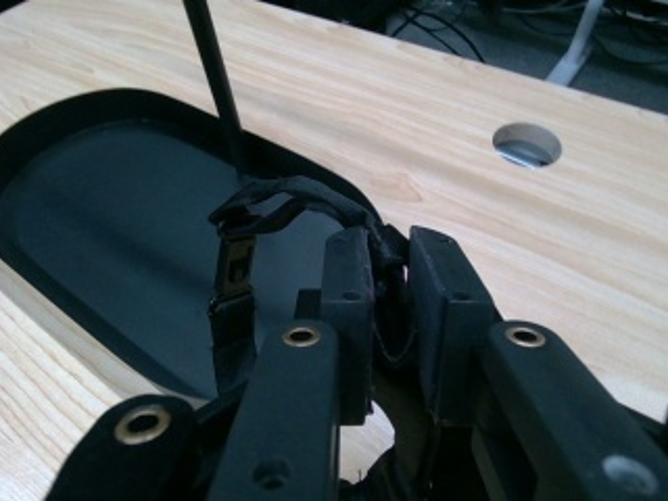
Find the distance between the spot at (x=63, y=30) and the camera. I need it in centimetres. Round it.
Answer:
47
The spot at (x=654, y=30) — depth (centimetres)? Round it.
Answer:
159
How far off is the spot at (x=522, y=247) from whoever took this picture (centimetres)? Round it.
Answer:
28
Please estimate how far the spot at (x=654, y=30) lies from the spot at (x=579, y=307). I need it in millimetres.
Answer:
1882
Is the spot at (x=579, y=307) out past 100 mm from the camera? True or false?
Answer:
True.
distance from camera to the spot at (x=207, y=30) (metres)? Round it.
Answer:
0.24
